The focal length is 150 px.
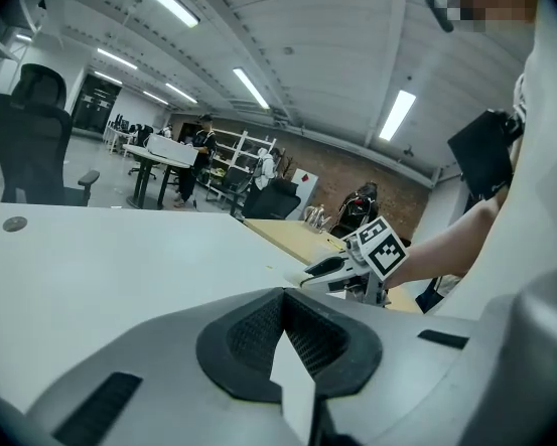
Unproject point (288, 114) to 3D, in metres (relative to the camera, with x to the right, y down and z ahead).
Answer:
(0.235, -2.603, 3.141)

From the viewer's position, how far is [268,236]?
70.4cm

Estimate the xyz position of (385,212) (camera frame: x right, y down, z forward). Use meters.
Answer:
(2.517, -0.215, 3.150)

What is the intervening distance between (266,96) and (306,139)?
1.53 m

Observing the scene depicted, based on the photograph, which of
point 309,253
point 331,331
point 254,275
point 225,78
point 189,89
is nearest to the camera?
point 331,331

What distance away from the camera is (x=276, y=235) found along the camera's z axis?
0.76 meters

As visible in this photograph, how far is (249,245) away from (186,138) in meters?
4.44

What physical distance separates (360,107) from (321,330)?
127.44 inches

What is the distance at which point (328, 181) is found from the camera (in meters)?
3.64

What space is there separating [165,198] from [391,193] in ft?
15.57

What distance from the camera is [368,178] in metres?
3.28

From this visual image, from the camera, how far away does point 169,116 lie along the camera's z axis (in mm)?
4469

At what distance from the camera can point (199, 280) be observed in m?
0.27

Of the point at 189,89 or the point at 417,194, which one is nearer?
the point at 417,194

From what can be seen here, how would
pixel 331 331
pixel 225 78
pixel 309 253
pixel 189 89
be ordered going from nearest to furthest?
pixel 331 331 → pixel 309 253 → pixel 225 78 → pixel 189 89

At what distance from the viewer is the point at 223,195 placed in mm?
4027

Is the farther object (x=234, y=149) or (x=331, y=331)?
(x=234, y=149)

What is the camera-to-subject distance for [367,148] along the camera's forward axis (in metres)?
3.00

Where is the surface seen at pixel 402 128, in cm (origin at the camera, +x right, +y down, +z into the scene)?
(221.2, -166.5, 196.0)

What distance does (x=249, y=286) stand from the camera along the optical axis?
32.0 centimetres

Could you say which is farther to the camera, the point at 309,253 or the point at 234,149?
the point at 234,149

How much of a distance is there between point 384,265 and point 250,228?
626mm

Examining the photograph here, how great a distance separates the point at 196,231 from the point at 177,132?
19.453 feet
